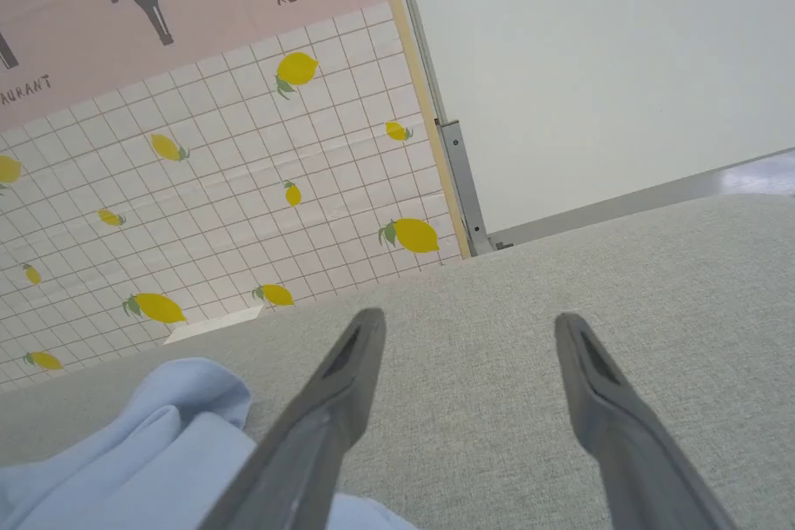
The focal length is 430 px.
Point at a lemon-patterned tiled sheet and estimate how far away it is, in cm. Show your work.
Pixel: (228, 190)
Edges: (122, 87), (190, 321)
Size in the image = √((190 - 122)² + (321 - 87)²) = 244 px
Real size ≈ 48.7 cm
Depth = focal length · real size / size in the image = 430 · 48.7 / 244 = 85.8 cm
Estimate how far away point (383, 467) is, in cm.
21.1
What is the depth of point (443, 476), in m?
0.199
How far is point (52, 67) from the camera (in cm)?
69.3
